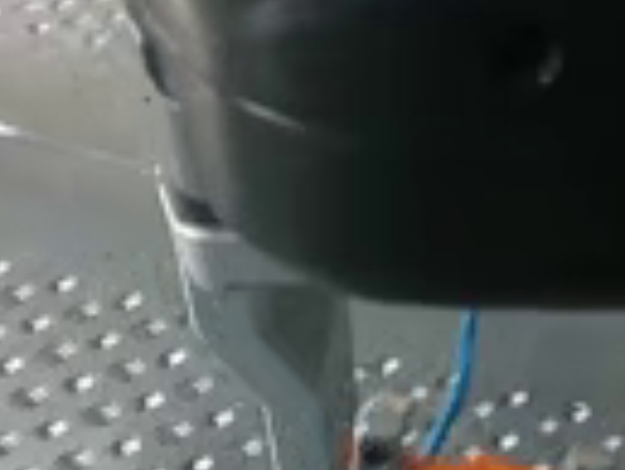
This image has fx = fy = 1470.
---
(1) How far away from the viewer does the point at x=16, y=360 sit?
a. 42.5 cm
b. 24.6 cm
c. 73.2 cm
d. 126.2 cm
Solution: a
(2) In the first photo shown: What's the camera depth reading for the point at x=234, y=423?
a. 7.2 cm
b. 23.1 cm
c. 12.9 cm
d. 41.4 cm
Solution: d
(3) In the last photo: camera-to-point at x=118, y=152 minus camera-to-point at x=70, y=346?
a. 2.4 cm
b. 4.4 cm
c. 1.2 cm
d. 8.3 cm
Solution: d
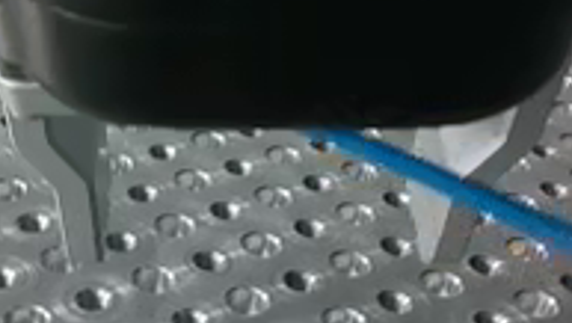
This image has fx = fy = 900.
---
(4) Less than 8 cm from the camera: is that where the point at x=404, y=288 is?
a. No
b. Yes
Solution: a
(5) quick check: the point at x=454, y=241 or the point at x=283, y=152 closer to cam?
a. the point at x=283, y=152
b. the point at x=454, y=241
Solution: b
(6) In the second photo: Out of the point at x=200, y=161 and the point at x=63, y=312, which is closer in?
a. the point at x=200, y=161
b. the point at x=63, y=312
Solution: b
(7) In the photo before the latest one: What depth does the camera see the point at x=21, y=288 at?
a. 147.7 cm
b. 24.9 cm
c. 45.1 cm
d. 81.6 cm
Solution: c
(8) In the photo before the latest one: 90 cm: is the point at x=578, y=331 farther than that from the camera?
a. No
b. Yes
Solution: a
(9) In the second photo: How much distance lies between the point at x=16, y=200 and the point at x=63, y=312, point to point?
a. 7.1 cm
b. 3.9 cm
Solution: b
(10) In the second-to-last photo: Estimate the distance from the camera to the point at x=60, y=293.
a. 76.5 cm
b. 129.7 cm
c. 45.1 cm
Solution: c
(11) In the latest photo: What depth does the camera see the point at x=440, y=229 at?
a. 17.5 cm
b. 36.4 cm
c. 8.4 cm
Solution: a
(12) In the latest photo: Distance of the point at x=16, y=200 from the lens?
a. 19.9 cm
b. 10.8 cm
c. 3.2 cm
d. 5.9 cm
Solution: a
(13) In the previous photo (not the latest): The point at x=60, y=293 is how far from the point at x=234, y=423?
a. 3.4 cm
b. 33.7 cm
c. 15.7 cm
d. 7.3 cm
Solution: d
